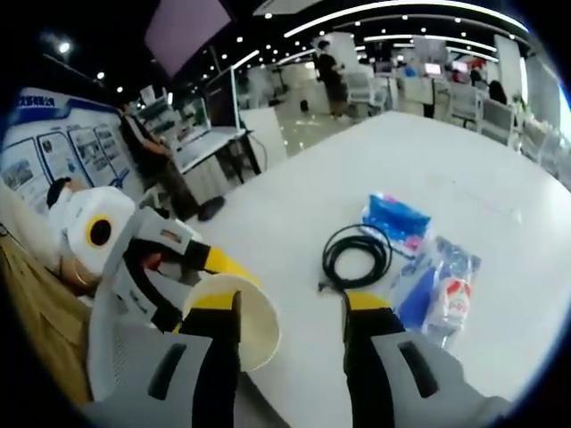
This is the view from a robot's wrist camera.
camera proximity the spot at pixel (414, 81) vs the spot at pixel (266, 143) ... spot at pixel (266, 143)
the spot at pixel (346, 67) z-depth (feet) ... 6.9
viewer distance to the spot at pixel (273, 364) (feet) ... 0.6
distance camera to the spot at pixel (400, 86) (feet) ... 10.3
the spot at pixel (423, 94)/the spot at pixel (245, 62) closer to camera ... spot at pixel (423, 94)
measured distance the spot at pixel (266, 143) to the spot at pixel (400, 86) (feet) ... 12.2
